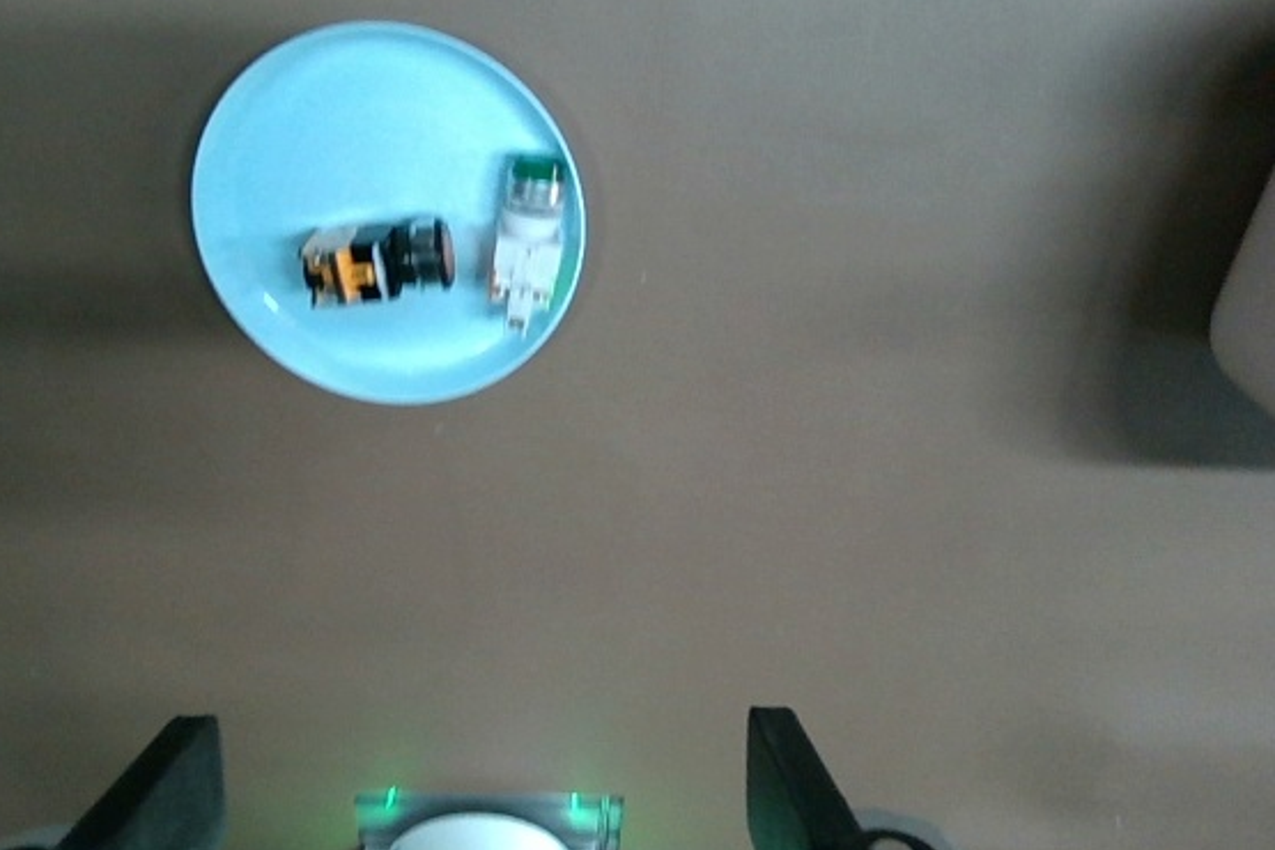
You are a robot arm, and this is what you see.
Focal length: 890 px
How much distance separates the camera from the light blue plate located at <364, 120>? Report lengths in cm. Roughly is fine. 41
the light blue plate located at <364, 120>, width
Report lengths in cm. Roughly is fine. 19
